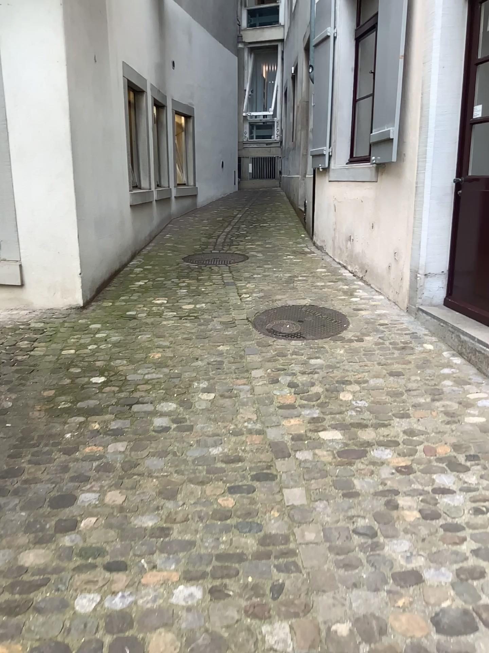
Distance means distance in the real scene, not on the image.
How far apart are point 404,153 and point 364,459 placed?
8.58 feet

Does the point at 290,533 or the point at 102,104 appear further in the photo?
the point at 102,104

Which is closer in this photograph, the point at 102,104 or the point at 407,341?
the point at 407,341

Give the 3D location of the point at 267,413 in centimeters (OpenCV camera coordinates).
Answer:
(12, 49, 283)

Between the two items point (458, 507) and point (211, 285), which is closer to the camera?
point (458, 507)

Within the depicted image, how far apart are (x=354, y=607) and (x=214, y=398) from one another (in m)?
1.48

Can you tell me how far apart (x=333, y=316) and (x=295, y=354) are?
0.73 meters

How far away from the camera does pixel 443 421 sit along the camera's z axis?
8.79 feet

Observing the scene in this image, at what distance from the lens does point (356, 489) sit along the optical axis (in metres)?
2.21

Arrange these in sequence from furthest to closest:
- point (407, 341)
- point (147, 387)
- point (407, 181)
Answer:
point (407, 181)
point (407, 341)
point (147, 387)

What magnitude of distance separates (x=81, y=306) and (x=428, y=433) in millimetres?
3067

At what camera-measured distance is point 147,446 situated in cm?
256

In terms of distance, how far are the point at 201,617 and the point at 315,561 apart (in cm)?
44

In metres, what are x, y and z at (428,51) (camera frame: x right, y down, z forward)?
(1.26, -1.83, 3.71)

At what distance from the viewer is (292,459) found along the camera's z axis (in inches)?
95.8

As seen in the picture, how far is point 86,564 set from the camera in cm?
189

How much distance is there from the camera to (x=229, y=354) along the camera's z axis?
3.54m

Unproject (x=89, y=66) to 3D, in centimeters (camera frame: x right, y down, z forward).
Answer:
(-126, -207, 445)

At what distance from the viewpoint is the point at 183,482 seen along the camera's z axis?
2.30m

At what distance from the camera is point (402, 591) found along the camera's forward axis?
1742 millimetres

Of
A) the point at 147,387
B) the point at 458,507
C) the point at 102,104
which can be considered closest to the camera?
the point at 458,507

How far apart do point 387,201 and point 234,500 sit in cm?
307

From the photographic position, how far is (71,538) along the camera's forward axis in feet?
6.58
